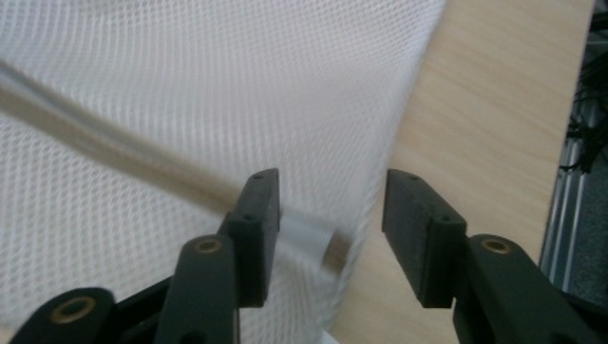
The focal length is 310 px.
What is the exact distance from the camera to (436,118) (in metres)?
0.184

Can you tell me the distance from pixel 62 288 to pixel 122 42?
0.433 feet

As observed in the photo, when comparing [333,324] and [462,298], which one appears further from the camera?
[333,324]

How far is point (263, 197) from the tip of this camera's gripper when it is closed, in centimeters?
3.3

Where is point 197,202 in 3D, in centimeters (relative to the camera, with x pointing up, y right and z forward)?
(-1.5, -5.2, 15.2)

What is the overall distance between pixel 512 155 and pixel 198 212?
0.179 m

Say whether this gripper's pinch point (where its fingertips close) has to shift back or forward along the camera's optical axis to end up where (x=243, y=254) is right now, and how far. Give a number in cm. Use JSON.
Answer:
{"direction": "back", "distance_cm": 3.8}

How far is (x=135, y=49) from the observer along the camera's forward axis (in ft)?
0.576

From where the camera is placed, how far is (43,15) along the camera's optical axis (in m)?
0.172

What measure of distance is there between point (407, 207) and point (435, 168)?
9.9 cm

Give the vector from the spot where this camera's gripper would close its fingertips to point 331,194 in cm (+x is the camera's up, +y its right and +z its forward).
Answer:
(-0.5, 0.6, 5.0)

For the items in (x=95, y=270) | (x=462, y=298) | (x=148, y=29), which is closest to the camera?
(x=462, y=298)

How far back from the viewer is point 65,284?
120 mm

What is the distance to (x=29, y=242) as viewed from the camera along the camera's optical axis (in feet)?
0.451

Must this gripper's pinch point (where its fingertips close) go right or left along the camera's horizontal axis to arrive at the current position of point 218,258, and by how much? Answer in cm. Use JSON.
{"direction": "left", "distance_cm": 2.7}

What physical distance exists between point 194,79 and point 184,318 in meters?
0.150

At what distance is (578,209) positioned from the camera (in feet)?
2.938

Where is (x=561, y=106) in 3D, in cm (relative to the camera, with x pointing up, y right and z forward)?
(4.2, 16.5, 19.8)

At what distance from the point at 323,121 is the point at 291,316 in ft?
0.332

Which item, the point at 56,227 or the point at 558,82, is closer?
the point at 56,227

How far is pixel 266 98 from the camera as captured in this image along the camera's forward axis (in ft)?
0.574

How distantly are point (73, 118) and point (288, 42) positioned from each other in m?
0.124

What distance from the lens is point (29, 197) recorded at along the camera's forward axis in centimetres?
14.3

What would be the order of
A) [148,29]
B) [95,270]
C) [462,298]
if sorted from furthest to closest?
[148,29] → [95,270] → [462,298]

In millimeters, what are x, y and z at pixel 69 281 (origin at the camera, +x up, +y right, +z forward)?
(-43, -91, 121)

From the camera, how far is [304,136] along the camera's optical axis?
17.0 centimetres
